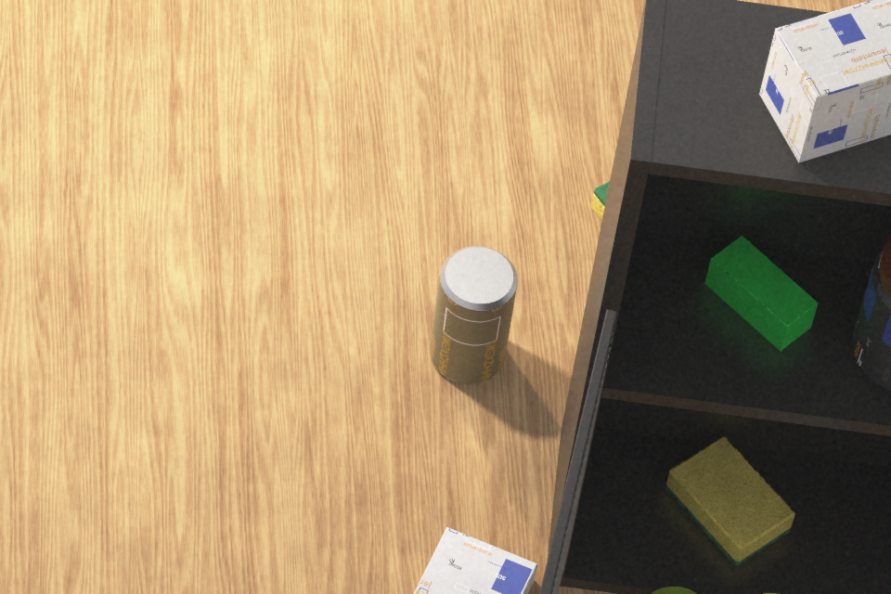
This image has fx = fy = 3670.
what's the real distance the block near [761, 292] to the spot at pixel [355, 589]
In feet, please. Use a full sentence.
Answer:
The direct distance between the block near [761, 292] and the spot at pixel [355, 589] works out to 1.5 ft.
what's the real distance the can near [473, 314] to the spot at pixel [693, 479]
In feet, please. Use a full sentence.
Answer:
The direct distance between the can near [473, 314] and the spot at pixel [693, 479] works out to 0.8 ft.
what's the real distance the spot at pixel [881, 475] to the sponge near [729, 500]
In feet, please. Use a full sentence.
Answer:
The direct distance between the spot at pixel [881, 475] and the sponge near [729, 500] works out to 0.5 ft.
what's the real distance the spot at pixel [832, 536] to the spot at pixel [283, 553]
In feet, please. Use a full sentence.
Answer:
The direct distance between the spot at pixel [832, 536] and the spot at pixel [283, 553] works out to 1.5 ft.
